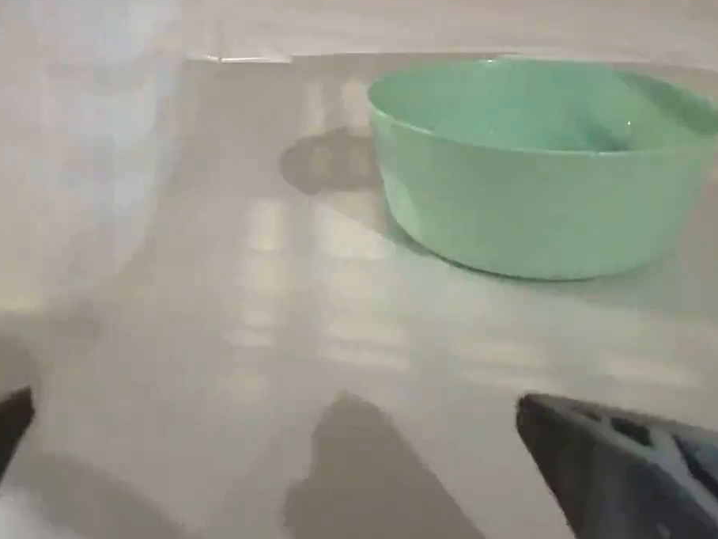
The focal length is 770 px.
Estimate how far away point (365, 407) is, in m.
0.180
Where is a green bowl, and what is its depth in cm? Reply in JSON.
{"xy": [517, 167], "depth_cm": 20.9}
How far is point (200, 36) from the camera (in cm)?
38.9
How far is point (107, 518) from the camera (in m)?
0.147
